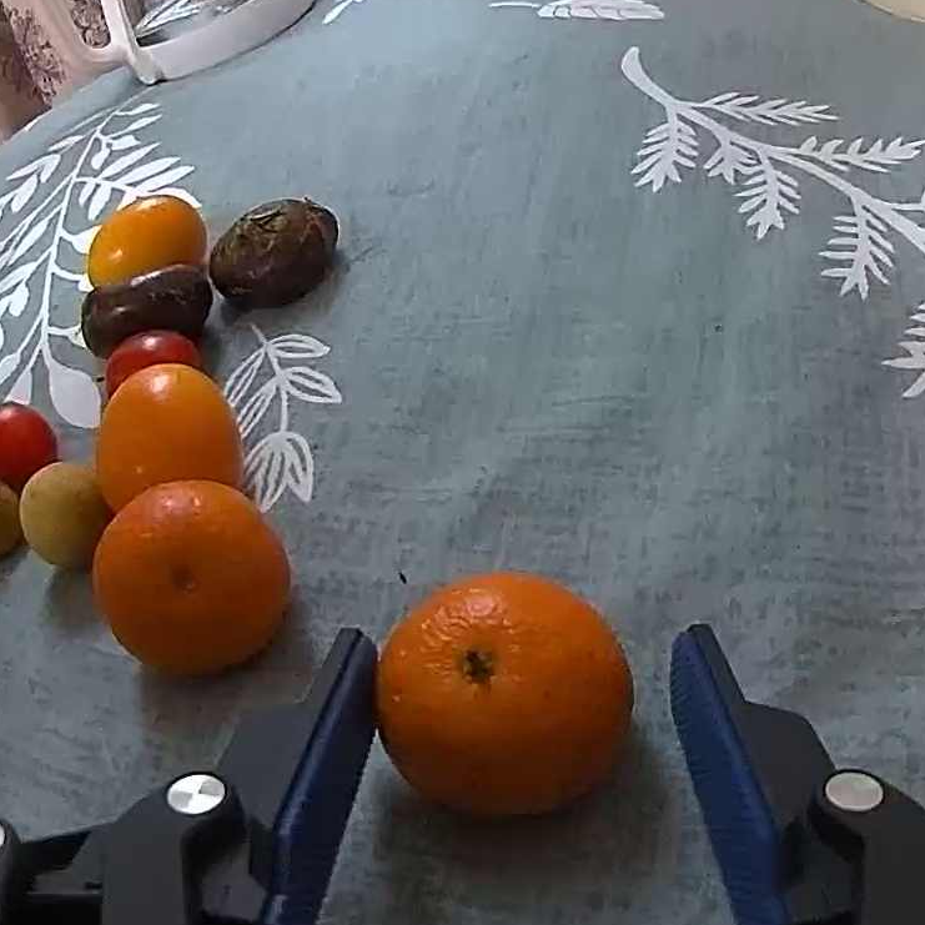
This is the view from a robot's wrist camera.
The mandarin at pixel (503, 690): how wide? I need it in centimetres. 3.8 cm
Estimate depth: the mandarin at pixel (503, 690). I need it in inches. 4.0 in
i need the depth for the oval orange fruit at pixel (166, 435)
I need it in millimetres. 158 mm
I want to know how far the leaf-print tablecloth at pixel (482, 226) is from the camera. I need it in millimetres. 232 mm
